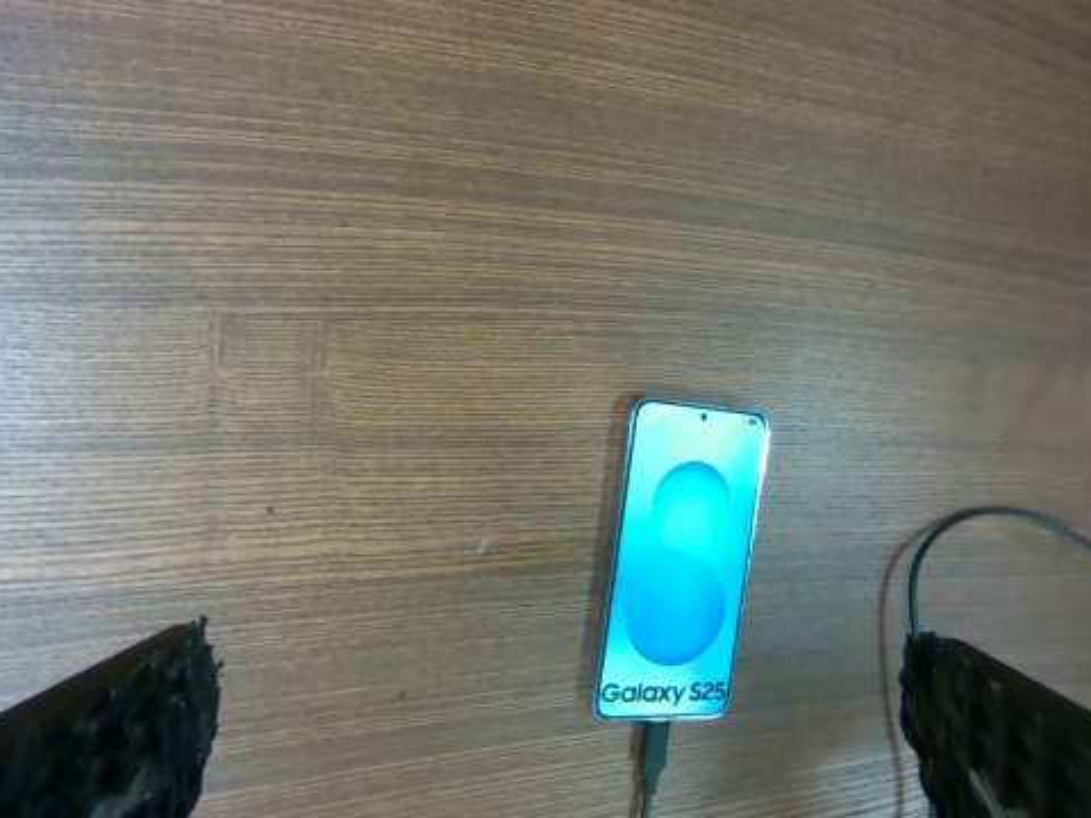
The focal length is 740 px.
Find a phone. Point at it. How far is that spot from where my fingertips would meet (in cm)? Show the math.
Where the fingertips would meet: at (566, 671), depth ≈ 9.5 cm
Phone: at (696, 444), depth ≈ 33.5 cm
Ahead = object depth - fingertip depth = 33.5 - 9.5 = 24.0 cm
Right of the fingertips ≈ 5.6 cm
Down from the fingertips ≈ -1.9 cm
Straight-line distance = sqrt(ahead^2 + right^2 + down^2) = sqrt(24.0^2 + 5.6^2 + (-1.9)^2) = 24.7 cm
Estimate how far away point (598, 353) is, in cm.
32.6
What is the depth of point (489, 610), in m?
0.32
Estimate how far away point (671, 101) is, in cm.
33.0
